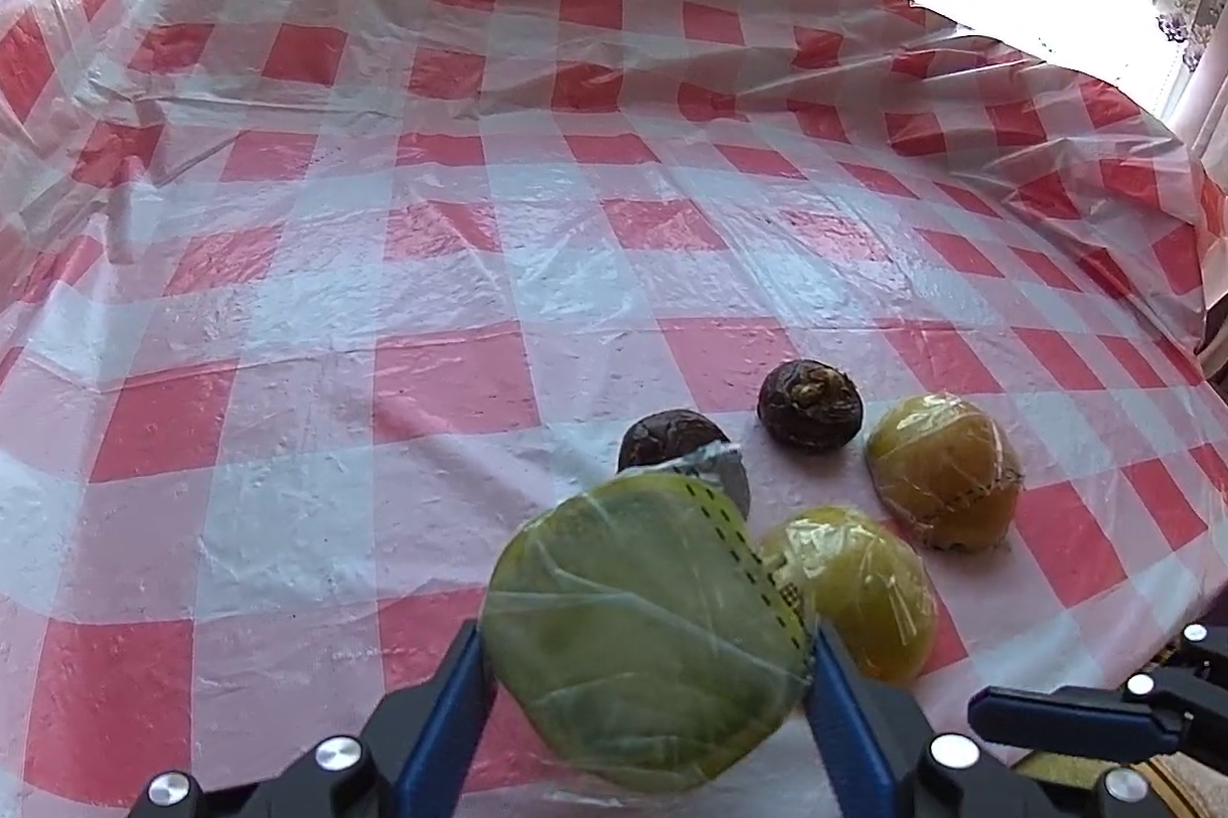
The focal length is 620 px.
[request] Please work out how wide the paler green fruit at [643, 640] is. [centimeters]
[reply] 5.2 cm wide.
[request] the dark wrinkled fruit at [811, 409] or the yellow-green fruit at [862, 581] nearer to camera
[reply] The yellow-green fruit, it seems.
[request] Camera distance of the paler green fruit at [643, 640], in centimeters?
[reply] The depth is 10.7 cm.
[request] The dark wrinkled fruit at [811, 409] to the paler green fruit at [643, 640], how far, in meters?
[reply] Best guess: 0.125 m.
